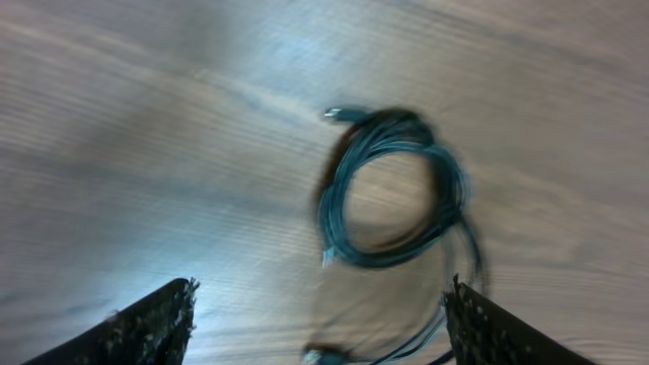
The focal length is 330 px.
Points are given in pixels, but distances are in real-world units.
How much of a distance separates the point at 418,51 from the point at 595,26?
0.551ft

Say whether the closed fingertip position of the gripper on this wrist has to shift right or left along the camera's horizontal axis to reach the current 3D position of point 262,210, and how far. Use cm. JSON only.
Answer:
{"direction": "left", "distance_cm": 4.4}

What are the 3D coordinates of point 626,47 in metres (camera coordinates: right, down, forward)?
(0.264, -0.120, 0.288)

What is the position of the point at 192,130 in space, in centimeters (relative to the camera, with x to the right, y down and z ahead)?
(-8.2, -3.3, 20.3)

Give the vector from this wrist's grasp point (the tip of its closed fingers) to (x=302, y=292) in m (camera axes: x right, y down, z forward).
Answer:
(-0.017, 0.053, 0.167)

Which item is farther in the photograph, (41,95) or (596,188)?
(596,188)

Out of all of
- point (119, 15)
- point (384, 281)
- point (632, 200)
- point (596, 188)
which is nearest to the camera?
point (119, 15)

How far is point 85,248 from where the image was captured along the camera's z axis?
0.20 metres

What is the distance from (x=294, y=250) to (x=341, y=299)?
0.212ft

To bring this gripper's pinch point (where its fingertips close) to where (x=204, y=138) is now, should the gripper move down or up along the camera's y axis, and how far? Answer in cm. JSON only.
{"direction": "up", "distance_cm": 6.2}

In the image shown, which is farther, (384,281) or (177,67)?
(384,281)

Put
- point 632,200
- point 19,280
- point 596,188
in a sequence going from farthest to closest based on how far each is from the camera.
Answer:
point 632,200 > point 596,188 > point 19,280

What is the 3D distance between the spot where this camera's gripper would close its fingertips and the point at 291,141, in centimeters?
14.5

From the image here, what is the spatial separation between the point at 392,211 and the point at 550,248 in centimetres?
19.6

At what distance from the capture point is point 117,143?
19.3cm

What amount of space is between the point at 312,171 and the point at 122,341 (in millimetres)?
178

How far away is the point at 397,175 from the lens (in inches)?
10.09

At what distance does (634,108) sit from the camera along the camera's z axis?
313 millimetres

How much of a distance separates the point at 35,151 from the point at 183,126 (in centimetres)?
7.9

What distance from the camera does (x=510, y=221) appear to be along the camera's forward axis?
307 mm

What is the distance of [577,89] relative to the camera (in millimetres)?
285

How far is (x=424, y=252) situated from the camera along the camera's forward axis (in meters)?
0.29

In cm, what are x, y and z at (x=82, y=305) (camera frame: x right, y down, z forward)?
(-16.0, 8.1, 21.5)

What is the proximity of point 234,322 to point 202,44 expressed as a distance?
0.20 meters

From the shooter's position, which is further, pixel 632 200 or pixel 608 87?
pixel 632 200

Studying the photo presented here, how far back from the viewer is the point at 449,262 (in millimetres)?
299

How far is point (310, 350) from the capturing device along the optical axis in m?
0.28
